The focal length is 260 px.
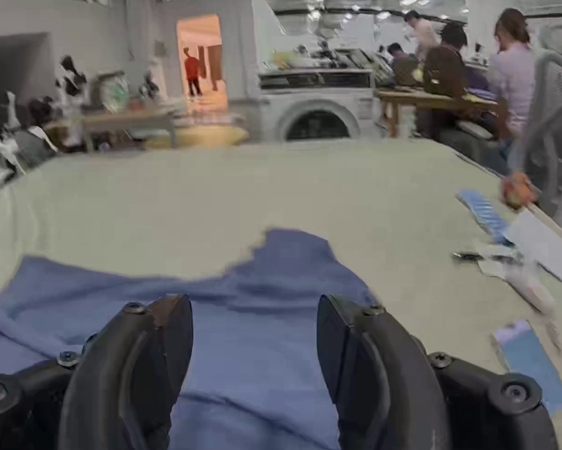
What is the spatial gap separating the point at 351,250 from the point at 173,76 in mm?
6554

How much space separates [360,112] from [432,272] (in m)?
1.059

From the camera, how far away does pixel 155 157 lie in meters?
0.957

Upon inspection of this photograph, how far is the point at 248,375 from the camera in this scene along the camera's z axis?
0.824 ft

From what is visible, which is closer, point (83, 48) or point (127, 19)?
point (83, 48)

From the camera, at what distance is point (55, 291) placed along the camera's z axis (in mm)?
325

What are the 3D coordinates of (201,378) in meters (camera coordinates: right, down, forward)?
(-0.080, 0.169, 0.246)

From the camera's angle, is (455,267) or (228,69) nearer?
(455,267)

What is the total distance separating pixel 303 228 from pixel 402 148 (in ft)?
2.085

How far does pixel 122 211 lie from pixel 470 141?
1451mm

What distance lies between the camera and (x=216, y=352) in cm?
27.4

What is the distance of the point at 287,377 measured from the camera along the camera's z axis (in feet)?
0.814

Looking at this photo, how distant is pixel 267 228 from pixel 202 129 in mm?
1775

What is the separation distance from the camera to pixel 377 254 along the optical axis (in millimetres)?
416

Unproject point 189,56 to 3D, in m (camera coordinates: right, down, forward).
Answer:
(-2.154, -3.973, 5.051)

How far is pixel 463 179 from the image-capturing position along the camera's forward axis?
63.5cm

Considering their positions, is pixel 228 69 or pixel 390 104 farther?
pixel 228 69

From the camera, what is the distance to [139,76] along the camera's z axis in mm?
4651

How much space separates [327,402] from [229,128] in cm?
205.2

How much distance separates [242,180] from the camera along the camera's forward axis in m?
0.710

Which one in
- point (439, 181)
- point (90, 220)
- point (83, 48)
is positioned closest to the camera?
point (90, 220)

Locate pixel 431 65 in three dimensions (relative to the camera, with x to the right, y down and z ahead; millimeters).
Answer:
(808, -774, 1036)

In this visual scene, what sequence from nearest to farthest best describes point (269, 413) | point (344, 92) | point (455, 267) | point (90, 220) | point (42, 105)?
point (269, 413), point (455, 267), point (90, 220), point (344, 92), point (42, 105)
